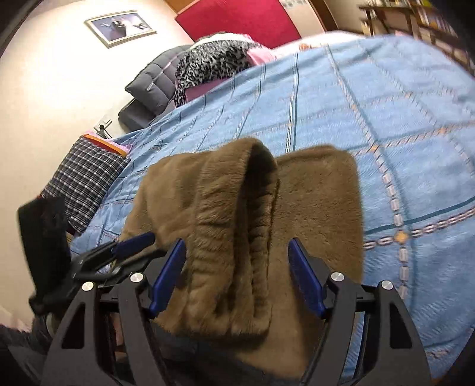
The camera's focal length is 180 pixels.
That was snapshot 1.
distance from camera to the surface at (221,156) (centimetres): 14.3
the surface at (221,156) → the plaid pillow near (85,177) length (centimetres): 85.3
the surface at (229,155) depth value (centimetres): 14.2
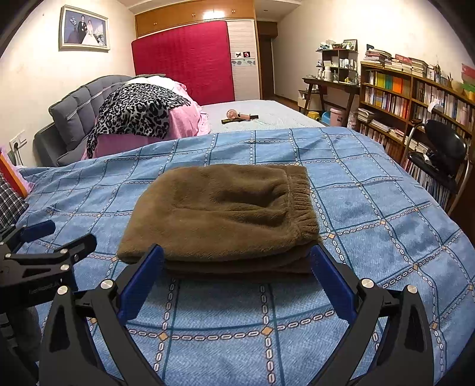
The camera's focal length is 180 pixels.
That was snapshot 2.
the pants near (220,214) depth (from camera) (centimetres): 26.6
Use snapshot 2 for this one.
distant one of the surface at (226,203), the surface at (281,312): surface at (226,203)
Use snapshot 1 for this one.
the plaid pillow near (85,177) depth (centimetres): 64.3
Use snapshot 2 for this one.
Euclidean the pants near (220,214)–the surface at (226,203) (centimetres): 2.6
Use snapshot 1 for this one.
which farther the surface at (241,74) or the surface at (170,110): surface at (170,110)
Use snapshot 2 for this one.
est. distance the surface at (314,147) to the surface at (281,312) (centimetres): 47.7
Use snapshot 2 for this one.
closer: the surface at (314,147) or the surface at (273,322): surface at (273,322)
